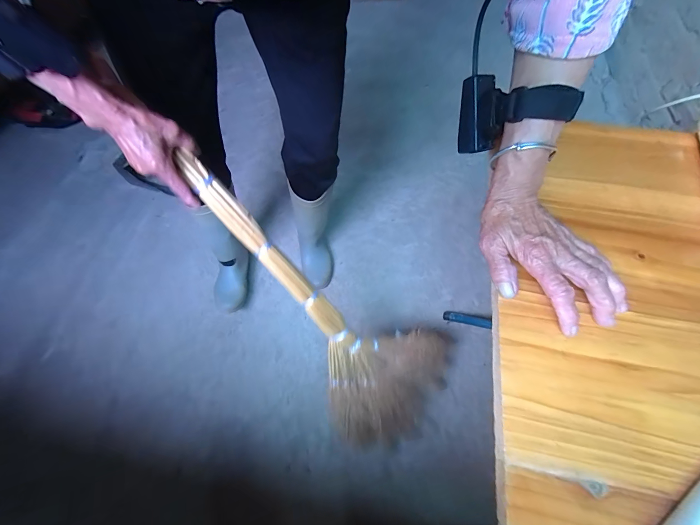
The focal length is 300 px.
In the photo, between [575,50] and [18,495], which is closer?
[575,50]

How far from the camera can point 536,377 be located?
0.798 feet

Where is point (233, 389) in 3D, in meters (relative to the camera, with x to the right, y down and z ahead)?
(-0.296, 0.324, 0.752)

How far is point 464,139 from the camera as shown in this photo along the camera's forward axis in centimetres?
30.8

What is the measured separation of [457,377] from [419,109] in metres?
1.26

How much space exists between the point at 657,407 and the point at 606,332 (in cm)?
6.1

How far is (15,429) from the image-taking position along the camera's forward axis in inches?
27.68

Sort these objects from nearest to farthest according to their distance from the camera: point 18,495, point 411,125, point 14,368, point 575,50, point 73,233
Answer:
point 575,50, point 18,495, point 14,368, point 73,233, point 411,125

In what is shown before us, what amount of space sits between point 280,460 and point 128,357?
488mm

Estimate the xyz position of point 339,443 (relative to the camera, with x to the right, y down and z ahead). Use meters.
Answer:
(-0.024, 0.417, 0.683)

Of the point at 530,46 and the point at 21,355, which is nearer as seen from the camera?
the point at 530,46

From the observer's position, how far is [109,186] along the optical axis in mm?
1103

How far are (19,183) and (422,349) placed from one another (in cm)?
159.1

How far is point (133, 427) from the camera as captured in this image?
0.71 meters

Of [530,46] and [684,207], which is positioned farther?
[684,207]

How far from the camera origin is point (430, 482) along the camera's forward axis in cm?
65.9

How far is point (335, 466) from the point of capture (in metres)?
0.66

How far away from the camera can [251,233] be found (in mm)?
464

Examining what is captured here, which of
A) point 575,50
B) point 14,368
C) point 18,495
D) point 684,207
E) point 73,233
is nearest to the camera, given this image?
point 575,50

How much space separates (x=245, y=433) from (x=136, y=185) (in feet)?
3.05

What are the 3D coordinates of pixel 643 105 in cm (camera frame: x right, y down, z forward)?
(100.6, -53.7, 101.3)

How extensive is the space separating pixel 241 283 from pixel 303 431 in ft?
1.36

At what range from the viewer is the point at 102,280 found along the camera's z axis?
2.969ft
